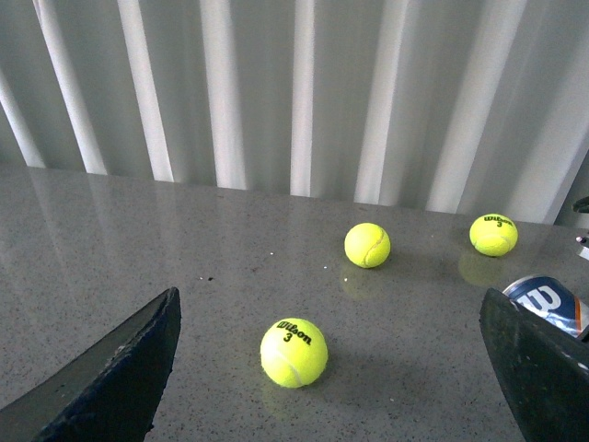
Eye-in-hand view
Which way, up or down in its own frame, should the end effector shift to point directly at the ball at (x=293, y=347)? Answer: Shift down.
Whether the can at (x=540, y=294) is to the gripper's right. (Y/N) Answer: Y.
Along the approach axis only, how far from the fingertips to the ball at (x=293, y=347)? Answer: 16.9 cm along the approach axis.
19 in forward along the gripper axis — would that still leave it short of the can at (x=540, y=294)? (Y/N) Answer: N.
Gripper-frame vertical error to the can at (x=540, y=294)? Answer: You'd move 16.5 cm down.
